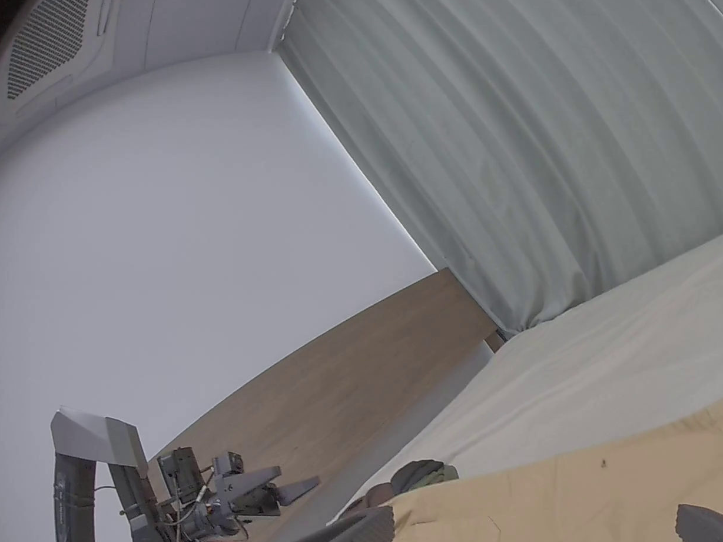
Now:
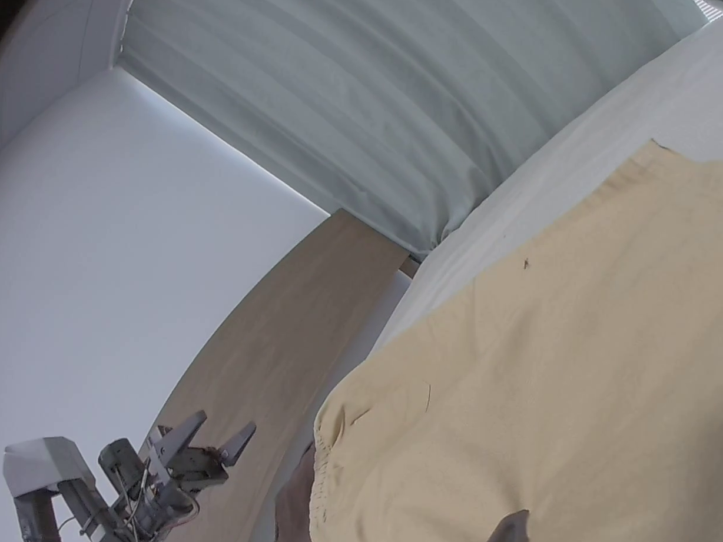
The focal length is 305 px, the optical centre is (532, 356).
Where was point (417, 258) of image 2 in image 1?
[503, 334]
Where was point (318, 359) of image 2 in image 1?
[386, 405]
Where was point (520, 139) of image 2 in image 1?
[628, 256]
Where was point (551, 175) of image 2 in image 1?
[656, 336]
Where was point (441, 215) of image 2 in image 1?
[537, 304]
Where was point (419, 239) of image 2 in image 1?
[510, 318]
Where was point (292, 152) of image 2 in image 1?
[418, 203]
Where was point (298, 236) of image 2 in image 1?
[401, 281]
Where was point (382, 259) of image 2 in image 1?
[472, 327]
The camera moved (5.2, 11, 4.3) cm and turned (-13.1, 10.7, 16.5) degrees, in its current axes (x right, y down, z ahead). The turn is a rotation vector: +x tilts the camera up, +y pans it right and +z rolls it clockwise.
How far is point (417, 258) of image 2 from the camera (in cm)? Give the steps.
Same point in image 1: (503, 334)
Lens distortion: too large to triangulate
Depth: about 132.9 cm
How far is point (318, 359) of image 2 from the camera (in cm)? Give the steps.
Same point in image 1: (386, 405)
Lens distortion: too large to triangulate
Depth: about 88.6 cm
